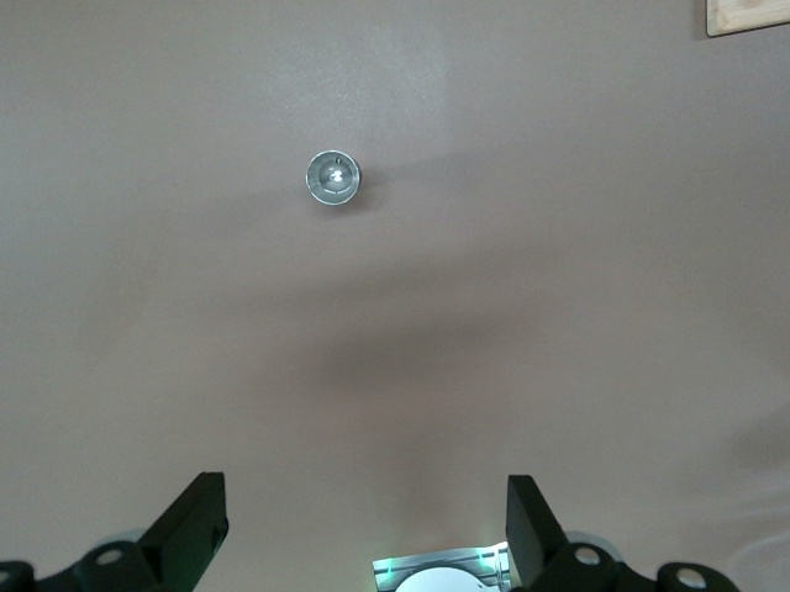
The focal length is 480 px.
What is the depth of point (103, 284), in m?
0.569
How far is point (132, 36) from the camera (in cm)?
49.4
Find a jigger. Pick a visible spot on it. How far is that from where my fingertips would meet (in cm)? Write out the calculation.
Where the fingertips would meet: at (369, 481), depth ≈ 16.4 cm
Jigger: at (332, 178), depth ≈ 52.9 cm
Forward = object depth − fingertip depth = 52.9 − 16.4 = 36.5 cm
Right of the fingertips ≈ -6.3 cm
Down from the fingertips ≈ -19.8 cm
Distance = √(forward² + right² + down²) = √(36.5² + (-6.3)² + (-19.8)²) = 42.0 cm
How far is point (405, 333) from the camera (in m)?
0.596
